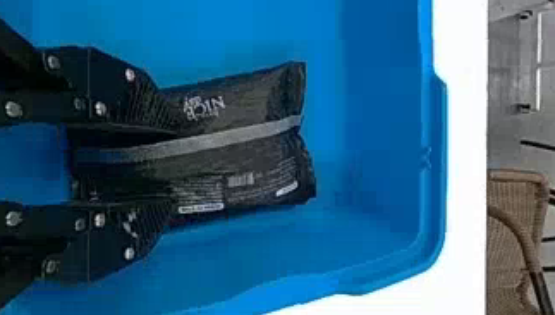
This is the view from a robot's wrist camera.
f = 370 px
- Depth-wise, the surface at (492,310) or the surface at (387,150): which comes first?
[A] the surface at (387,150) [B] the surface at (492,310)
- A
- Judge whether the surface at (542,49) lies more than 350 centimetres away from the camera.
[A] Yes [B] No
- B
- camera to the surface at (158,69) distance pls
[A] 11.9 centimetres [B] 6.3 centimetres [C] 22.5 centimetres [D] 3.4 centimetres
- C
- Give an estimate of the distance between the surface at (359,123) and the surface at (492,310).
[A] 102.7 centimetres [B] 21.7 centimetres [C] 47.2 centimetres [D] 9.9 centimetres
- A
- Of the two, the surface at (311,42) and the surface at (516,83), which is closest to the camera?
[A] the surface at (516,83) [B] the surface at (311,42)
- B
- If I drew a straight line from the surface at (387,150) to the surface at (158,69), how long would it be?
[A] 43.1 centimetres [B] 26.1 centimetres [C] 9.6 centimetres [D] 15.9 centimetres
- D
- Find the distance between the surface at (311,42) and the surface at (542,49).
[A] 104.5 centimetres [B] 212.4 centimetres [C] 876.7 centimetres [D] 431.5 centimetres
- B
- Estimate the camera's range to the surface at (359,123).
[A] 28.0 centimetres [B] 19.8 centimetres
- A
